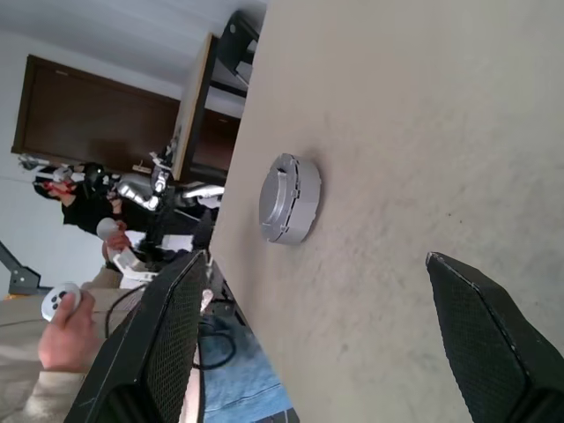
closer to camera (the spot at x=453, y=335 vs the spot at x=478, y=190): The spot at x=453, y=335.
range to the spot at x=507, y=105: 0.168 m.
estimated depth of the spot at x=484, y=243: 0.163 m.
